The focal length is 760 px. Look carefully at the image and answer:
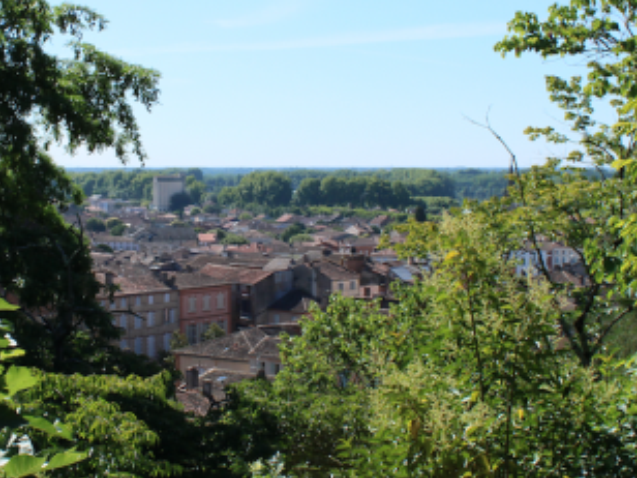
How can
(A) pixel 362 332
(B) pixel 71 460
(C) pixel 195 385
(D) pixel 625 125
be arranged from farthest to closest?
(C) pixel 195 385
(A) pixel 362 332
(D) pixel 625 125
(B) pixel 71 460

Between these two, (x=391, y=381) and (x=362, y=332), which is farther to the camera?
(x=362, y=332)

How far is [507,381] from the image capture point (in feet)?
14.9

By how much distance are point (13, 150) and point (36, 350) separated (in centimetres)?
466

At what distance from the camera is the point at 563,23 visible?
41.7 ft

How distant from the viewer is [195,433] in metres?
15.5

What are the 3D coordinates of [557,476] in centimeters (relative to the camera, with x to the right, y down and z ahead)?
(141, 142, 486)

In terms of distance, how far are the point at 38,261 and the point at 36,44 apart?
4.86 m

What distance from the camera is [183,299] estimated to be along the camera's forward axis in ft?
255

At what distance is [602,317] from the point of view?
17.6 metres

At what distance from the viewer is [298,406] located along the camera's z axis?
61.5 feet

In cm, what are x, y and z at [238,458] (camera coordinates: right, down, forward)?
(-158, 421, 1470)

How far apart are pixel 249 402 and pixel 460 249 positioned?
15773 mm

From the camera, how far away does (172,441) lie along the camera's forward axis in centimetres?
1373

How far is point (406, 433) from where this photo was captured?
4.45 meters

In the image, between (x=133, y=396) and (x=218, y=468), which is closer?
(x=133, y=396)

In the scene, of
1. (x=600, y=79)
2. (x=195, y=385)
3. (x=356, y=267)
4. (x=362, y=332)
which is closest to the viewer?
(x=600, y=79)

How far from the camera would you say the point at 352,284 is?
78067 millimetres

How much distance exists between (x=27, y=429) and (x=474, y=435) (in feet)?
9.44

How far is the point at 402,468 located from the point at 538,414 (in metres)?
0.92

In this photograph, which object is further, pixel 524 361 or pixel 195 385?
pixel 195 385

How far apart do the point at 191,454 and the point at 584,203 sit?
8992 mm

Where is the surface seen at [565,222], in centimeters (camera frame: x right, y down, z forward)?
(467, -34, 1533)
